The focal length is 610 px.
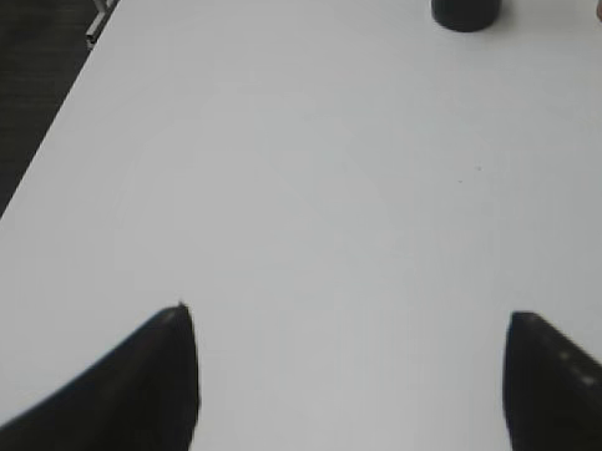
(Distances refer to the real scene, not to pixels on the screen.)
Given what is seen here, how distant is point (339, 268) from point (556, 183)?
159mm

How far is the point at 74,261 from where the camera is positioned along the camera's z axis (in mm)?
416

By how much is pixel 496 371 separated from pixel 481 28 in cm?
30.6

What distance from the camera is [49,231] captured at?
1.427 feet

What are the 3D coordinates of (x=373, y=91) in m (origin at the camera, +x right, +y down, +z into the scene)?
(0.058, -0.107, 0.481)

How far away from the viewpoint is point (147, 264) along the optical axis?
0.408 metres

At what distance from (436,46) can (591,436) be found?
46.4 centimetres

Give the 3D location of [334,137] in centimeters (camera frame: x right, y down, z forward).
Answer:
(2.5, -6.6, 45.6)

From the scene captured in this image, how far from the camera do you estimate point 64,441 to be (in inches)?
3.08

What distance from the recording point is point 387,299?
0.371 m

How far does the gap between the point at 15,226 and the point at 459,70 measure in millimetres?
350

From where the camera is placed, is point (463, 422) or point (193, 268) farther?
point (193, 268)

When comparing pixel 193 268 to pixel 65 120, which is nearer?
pixel 193 268

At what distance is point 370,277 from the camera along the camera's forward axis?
1.251 ft

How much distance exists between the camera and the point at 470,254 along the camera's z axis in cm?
38.2

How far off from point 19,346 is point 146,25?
31.8cm

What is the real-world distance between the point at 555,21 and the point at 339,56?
18.6cm

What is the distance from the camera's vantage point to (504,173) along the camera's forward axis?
1.364ft

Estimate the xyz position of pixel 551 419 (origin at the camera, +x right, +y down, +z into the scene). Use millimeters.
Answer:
(39, 30, 96)

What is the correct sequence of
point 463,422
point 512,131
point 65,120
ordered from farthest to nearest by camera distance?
point 65,120 > point 512,131 > point 463,422

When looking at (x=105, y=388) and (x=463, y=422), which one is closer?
(x=105, y=388)

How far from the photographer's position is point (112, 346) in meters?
0.376

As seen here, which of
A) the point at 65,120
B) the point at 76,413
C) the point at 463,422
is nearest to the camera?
the point at 76,413
